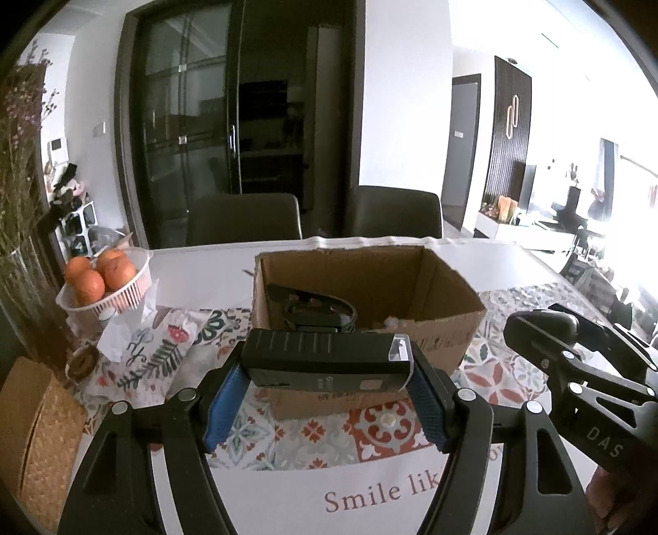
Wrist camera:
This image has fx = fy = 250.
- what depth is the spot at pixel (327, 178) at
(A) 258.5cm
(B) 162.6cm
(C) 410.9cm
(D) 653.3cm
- B
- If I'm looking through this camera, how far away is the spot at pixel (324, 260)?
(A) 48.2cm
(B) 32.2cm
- B
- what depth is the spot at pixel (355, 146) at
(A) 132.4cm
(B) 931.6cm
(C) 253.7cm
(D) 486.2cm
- A
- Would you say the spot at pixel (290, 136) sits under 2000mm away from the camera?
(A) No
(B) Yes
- B
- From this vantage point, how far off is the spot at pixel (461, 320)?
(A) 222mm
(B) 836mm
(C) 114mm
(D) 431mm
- A
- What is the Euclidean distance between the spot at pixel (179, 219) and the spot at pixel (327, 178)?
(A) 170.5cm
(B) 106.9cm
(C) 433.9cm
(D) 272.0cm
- B
